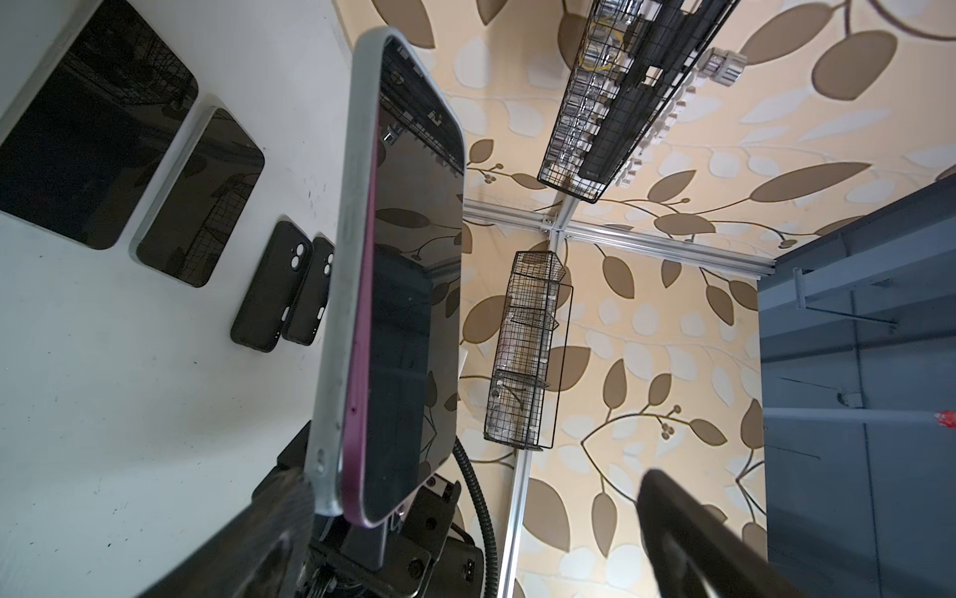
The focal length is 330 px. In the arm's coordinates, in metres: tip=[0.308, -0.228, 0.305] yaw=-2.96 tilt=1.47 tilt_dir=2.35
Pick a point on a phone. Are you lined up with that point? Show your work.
Phone: pixel (383, 418)
Going straight down, the gripper lands at: (350, 469)
Offset right in the picture ≈ 0.011 m
Offset up in the picture ≈ -0.012 m (measured parallel to the ground, though from here the point appears above the landing spot)
Picture right, in the arm's axes = (cos(yaw), sin(yaw)) = (cos(-2.96), sin(-2.96)) = (-0.984, -0.181)
Picture up, in the arm's axes = (-sin(yaw), cos(yaw)) = (0.181, -0.984)
Move = offset right × picture right + offset up × picture up = 0.011 × (-0.984, -0.181) + (-0.012) × (0.181, -0.984) = (-0.013, 0.010) m
Goal = tip + move = (0.308, -0.228) + (-0.013, 0.010) = (0.295, -0.218) m
Length of the move = √((-0.013)² + 0.010²) = 0.016 m
Lined up (within 0.02 m)? 0.016 < 0.02, so yes
